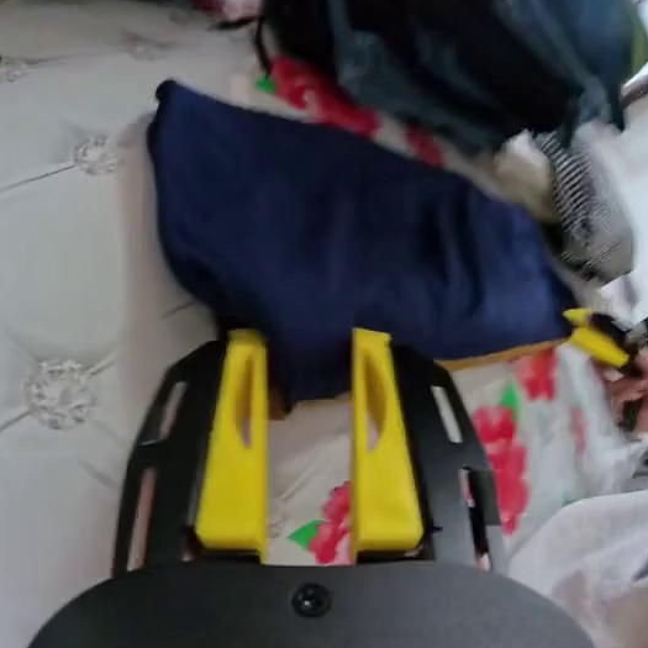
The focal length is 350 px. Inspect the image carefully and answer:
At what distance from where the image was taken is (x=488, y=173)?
50.2 cm

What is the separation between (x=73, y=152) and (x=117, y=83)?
7.6 centimetres

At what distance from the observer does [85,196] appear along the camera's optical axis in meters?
0.15

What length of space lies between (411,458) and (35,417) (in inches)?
5.79

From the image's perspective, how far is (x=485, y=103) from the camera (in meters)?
0.36

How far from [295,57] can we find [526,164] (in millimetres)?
387

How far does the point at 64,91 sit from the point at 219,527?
0.857 feet

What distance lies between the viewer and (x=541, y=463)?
1.056 ft

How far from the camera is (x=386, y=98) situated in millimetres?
345

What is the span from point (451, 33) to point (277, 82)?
0.18 metres

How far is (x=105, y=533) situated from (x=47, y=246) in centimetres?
13.6

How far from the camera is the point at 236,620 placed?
41 millimetres

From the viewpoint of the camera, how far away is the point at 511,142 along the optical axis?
45.9cm

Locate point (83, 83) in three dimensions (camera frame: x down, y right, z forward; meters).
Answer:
(-0.164, -0.162, 0.166)

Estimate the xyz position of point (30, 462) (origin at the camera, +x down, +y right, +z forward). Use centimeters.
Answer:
(5.7, -12.2, 10.5)

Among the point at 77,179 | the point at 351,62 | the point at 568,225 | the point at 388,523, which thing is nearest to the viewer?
the point at 388,523

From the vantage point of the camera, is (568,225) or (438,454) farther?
(568,225)

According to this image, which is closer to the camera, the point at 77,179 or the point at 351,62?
the point at 77,179

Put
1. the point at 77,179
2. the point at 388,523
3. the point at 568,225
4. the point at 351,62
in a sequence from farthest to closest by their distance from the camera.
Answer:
the point at 568,225, the point at 351,62, the point at 77,179, the point at 388,523

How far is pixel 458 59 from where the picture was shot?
289 mm

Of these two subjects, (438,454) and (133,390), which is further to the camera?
(133,390)

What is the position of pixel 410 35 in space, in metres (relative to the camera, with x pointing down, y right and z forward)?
(-0.285, 0.086, 0.268)

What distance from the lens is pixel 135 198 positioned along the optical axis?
0.556 ft
